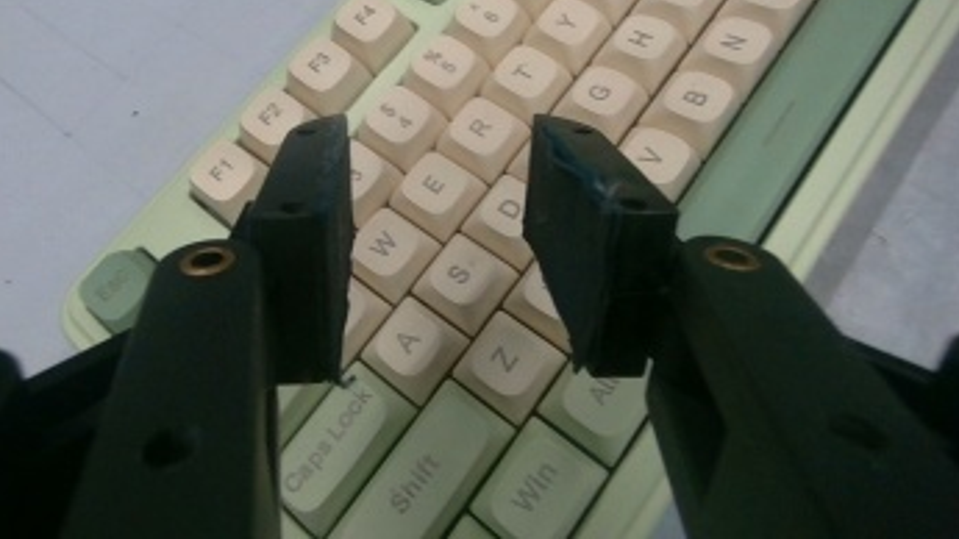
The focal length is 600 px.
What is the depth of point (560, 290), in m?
0.096
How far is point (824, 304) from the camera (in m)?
0.141
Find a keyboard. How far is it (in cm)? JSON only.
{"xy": [718, 12], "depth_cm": 15.6}
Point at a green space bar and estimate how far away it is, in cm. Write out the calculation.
Pixel: (754, 170)
Edge pixels: (765, 77), (832, 122)
Apparent size = sqrt((832 - 765)^2 + (122 - 77)^2) = 81 px
Real size ≈ 1.8 cm
Distance = focal length * real size / apparent size = 600 * 1.8 / 81 = 13.3 cm
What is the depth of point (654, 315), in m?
0.083
